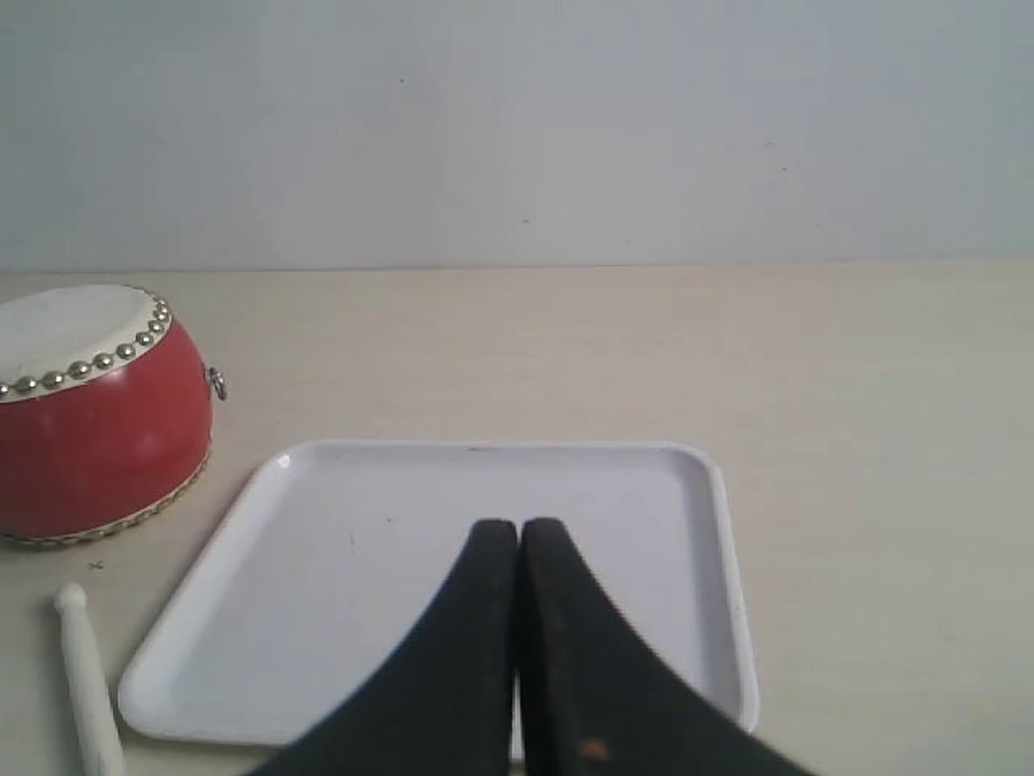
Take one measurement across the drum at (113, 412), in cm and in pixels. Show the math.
True size ~ 13.5 cm
Opposite edges: (113, 285), (113, 532)
Size in the image = 532 - 285 = 247 px
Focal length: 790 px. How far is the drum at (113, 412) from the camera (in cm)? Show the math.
Depth = focal length * true size / size in the image = 790 * 13.5 / 247 = 43.2 cm
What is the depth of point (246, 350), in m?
0.603
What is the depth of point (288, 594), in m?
0.383
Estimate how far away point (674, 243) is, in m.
0.670
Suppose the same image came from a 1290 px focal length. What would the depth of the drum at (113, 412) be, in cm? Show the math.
Depth = focal length * true size / size in the image = 1290 * 13.5 / 247 = 70.5 cm
